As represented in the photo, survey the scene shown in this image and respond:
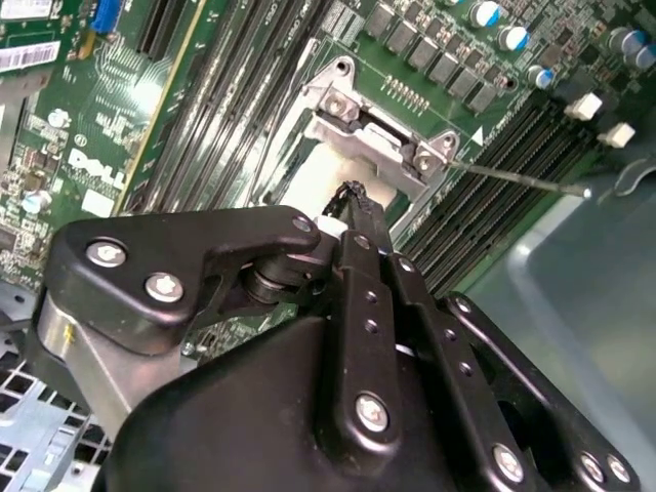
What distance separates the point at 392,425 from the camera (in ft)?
0.207

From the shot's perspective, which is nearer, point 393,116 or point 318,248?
point 318,248

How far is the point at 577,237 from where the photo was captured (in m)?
0.183

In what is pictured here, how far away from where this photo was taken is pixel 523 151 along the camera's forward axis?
0.179m

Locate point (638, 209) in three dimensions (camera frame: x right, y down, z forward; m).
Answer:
(0.126, -0.013, 0.163)

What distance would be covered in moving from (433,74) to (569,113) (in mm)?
57

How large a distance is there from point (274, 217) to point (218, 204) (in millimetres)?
95

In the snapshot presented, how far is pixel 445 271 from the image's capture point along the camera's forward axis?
21.5cm

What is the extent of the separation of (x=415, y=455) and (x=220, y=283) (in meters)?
0.057

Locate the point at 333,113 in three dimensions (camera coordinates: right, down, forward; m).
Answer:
(0.003, -0.054, 0.170)

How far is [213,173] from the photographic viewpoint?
18.8cm

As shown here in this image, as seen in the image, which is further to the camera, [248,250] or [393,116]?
[393,116]

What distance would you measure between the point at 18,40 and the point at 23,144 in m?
0.084

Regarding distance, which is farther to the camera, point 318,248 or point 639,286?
point 639,286

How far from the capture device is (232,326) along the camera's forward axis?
0.789 feet

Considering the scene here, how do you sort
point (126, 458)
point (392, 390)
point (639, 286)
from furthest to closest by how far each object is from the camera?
point (639, 286) → point (392, 390) → point (126, 458)

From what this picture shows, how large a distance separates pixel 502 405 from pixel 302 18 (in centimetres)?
14.9

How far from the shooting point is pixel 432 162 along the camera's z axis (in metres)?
0.180

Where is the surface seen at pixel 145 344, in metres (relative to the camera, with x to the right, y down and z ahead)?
(-0.031, 0.017, 0.069)

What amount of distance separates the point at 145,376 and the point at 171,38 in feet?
0.466

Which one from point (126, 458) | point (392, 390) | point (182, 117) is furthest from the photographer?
point (182, 117)

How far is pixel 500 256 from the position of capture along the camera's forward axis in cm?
21.2

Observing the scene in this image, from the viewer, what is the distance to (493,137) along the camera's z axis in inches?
7.12
